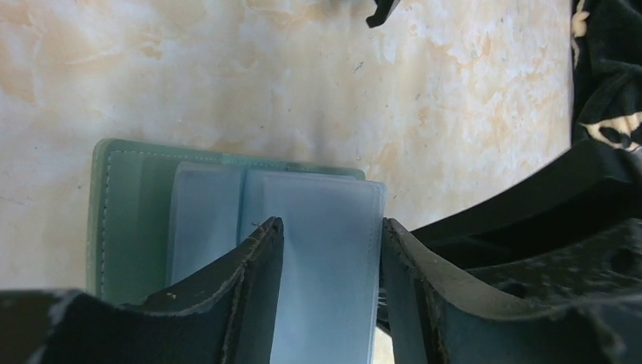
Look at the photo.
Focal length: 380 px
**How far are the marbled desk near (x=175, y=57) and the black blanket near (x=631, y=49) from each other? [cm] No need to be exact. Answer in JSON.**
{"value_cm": 52}

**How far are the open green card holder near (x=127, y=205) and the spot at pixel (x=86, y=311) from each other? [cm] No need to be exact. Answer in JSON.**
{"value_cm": 11}

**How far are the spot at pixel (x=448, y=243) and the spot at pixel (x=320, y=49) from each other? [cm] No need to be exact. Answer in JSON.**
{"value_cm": 12}

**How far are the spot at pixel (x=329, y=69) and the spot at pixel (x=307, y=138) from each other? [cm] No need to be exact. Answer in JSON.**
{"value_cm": 4}

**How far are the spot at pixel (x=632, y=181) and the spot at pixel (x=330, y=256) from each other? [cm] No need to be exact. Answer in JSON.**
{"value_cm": 11}

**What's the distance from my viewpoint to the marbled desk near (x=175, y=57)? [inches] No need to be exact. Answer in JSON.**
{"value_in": 6}

